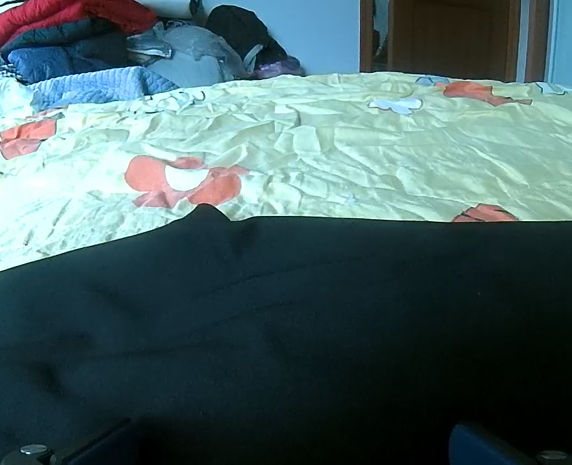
Tell me the distance from the viewpoint to the spot at pixel <112, 185>. (Unit: cm) A rough figure will do. Digits only. 36
what's the real distance the spot at pixel <288, 212> to the spot at pixel <303, 71>
(Unit: cm) A rough figure will do. Digits only. 230
What's the depth to the spot at pixel <288, 212>, in cm? A rough figure will do. Digits only. 30
Is the spot at pixel <447, 23> nearer the camera than the spot at pixel <293, 111>, or is it the reverse? spot at pixel <293, 111>
Could you check which is nearer to the camera, the spot at pixel <219, 446> or the spot at pixel <67, 166>? spot at pixel <219, 446>
